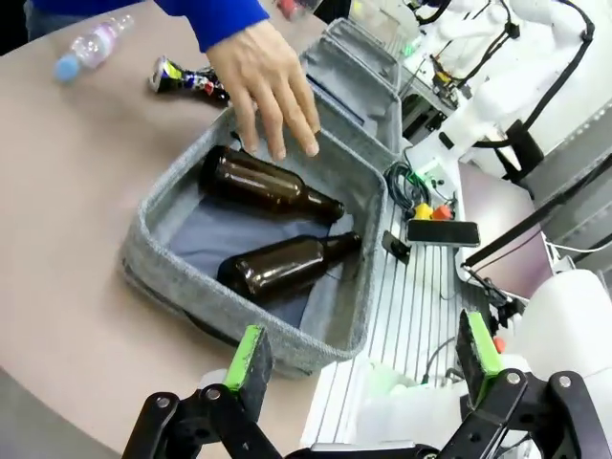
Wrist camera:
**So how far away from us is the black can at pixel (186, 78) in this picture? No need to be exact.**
429 mm.

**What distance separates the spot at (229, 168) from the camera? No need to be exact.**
362 mm.

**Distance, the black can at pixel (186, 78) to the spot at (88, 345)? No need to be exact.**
362 mm.

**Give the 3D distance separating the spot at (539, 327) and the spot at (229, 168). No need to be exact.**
386 mm.

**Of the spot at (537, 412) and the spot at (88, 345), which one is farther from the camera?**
The spot at (88, 345).

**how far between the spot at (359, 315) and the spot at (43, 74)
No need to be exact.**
501 mm.

